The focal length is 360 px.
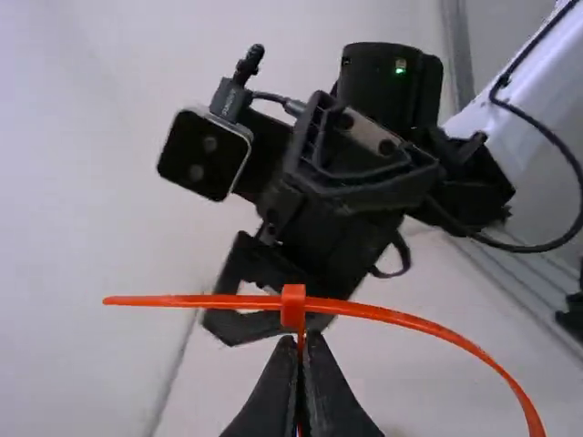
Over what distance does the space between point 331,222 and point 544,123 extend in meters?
0.213

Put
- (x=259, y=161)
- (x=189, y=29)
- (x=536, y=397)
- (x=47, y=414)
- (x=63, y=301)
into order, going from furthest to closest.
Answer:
1. (x=189, y=29)
2. (x=63, y=301)
3. (x=536, y=397)
4. (x=47, y=414)
5. (x=259, y=161)

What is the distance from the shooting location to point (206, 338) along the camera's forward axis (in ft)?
2.679

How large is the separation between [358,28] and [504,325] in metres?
0.693

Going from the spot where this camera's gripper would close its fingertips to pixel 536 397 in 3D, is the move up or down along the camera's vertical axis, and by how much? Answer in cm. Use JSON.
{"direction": "down", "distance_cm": 20.3}

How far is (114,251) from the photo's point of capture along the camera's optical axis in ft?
2.233

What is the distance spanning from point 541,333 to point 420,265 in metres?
0.309

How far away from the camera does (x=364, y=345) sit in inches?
25.87

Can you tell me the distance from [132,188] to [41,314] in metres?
0.403

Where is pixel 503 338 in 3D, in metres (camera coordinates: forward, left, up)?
(0.583, -0.337, -0.193)

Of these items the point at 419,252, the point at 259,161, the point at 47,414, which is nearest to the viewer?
the point at 259,161

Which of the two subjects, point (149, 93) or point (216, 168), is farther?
point (149, 93)

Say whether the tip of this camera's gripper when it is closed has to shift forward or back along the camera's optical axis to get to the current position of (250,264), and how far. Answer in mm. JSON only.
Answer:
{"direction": "forward", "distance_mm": 81}

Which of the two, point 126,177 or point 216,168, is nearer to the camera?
point 216,168

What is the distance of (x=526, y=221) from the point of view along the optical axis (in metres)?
0.832

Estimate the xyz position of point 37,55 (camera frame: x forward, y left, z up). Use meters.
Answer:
(0.631, 0.468, 0.299)

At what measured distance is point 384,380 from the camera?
1.875 ft

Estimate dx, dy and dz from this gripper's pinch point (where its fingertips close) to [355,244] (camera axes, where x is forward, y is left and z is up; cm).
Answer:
(8.4, -2.8, 2.3)

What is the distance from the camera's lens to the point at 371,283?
83.8 centimetres

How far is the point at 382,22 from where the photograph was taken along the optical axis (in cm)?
81.2

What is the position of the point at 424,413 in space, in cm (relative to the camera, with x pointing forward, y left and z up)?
(49.9, -17.8, -27.2)

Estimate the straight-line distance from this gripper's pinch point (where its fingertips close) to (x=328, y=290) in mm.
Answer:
95

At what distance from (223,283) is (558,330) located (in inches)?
23.18

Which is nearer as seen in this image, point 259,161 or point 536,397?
point 259,161

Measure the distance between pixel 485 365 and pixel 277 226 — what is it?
0.512 metres

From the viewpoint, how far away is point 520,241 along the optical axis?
0.759 meters

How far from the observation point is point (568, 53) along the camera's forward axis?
26.8 centimetres
